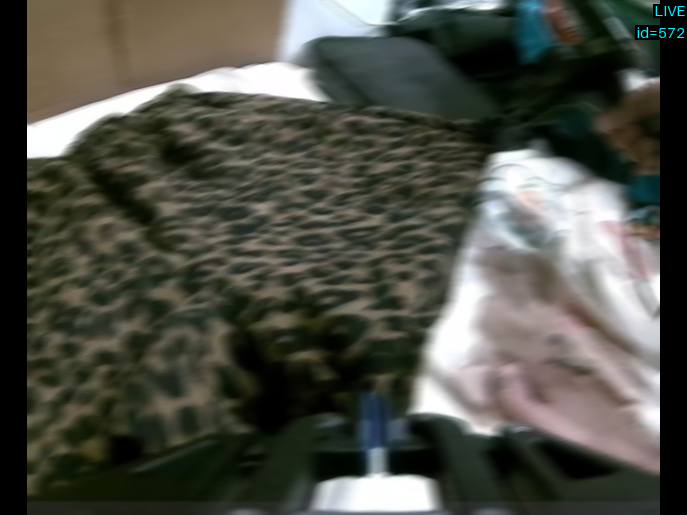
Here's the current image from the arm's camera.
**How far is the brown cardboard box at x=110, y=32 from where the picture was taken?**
Somewhere near 45.0 cm.

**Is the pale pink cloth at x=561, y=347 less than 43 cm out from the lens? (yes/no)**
Yes

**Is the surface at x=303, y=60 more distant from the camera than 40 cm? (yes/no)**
Yes

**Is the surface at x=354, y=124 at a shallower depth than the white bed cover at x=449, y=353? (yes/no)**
No

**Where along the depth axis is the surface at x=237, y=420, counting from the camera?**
22.1 cm or so.

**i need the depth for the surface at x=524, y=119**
Somewhere near 33.1 cm.

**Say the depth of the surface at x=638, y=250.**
It's about 39.2 cm away.

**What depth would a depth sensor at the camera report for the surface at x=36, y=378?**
Its depth is about 21.2 cm.

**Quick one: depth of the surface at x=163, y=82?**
I'd estimate 53.9 cm.

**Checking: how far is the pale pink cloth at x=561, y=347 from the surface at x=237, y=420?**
I get 25.1 cm.

